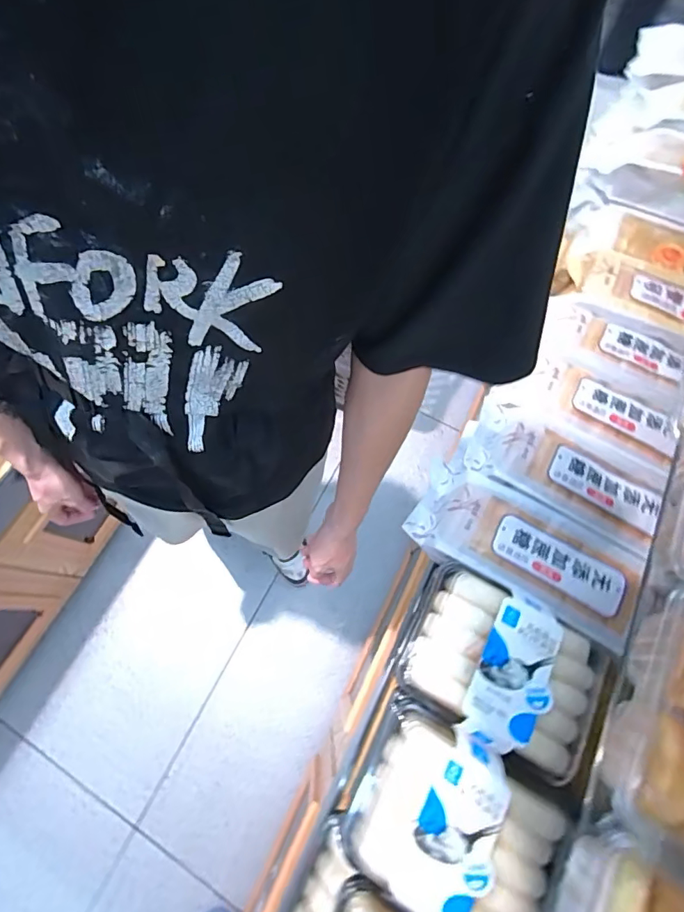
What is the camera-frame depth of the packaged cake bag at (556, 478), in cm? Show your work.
Edge pixels: (477, 416), (659, 514)
Physical size across the view ≈ 27.5 cm
Size in pixels = sqrt((659 - 477)^2 + (514 - 416)^2) = 207 px
Focal length ≈ 470 px
Distance = focal length * physical size / size in pixels = 470 * 27.5 / 207 = 62.4 cm
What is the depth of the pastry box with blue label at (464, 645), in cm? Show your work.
Edge pixels: (420, 617), (590, 726)
Physical size across the view ≈ 22.5 cm
Size in pixels = sqrt((590 - 420)^2 + (726 - 617)^2) = 202 px
Distance = focal length * physical size / size in pixels = 470 * 22.5 / 202 = 52.4 cm
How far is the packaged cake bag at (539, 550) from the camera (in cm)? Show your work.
Edge pixels: (422, 497), (635, 609)
Physical size across the view ≈ 30.1 cm
Size in pixels = sqrt((635 - 422)^2 + (609 - 497)^2) = 241 px
Distance = focal length * physical size / size in pixels = 470 * 30.1 / 241 = 58.7 cm
